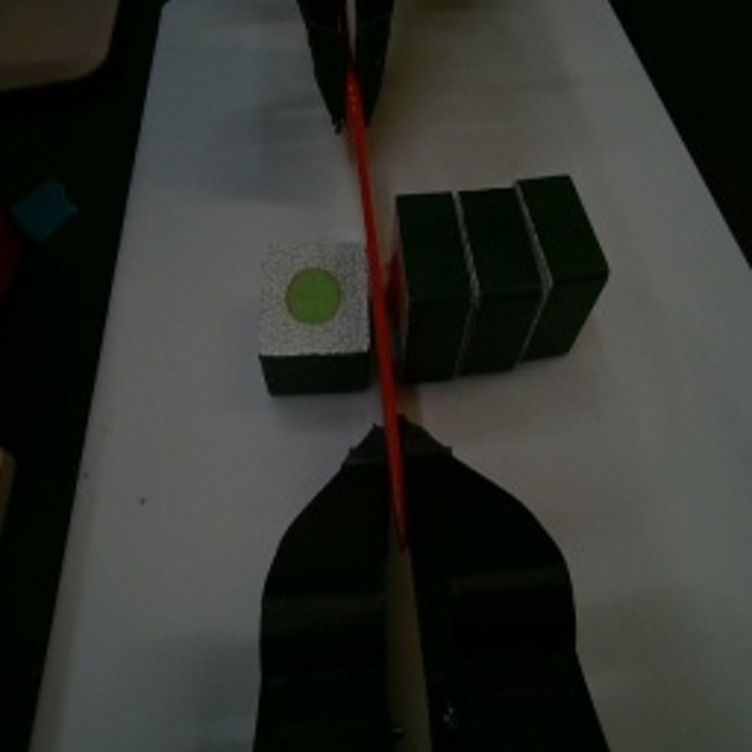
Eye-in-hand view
Q: need width of the block at (315, 330)
Use centimeters.
A: 3.4 cm
Q: Find the distance between the block at (315, 330) and the camera. Use centimeters.
A: 14.4 cm
